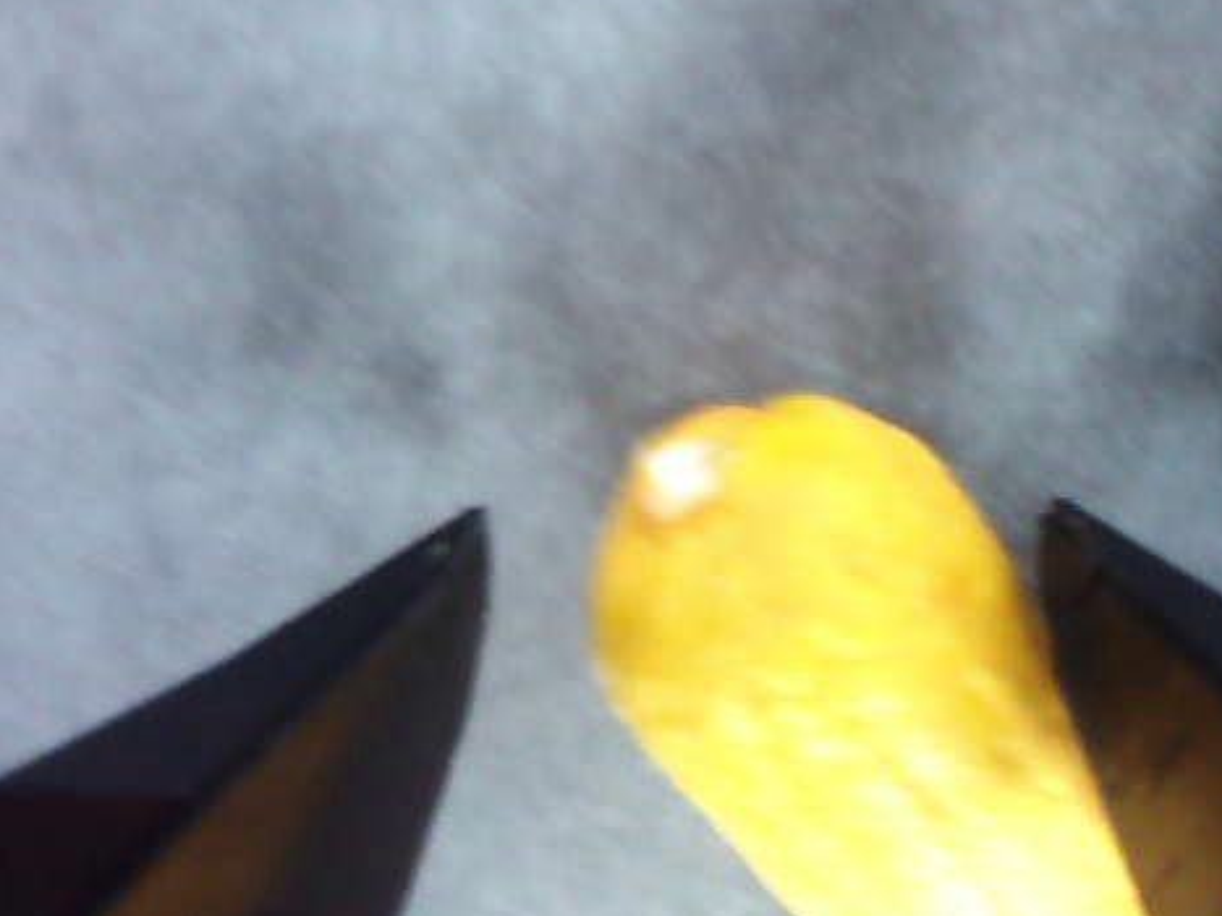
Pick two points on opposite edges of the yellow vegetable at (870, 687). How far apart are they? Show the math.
Physical size: about 4.1 cm
Edge pixels: (658, 762), (1041, 627)
Size in pixels = sqrt((1041 - 658)^2 + (762 - 627)^2) = 406 px
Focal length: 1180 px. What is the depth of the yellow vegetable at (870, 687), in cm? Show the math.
Depth = focal length * physical size / size in pixels = 1180 * 4.1 / 406 = 11.9 cm
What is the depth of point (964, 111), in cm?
14.7
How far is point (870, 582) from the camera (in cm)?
11.6
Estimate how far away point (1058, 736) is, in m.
0.118
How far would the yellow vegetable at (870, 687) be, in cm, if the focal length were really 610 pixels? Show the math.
Depth = focal length * physical size / size in pixels = 610 * 4.1 / 406 = 6.2 cm
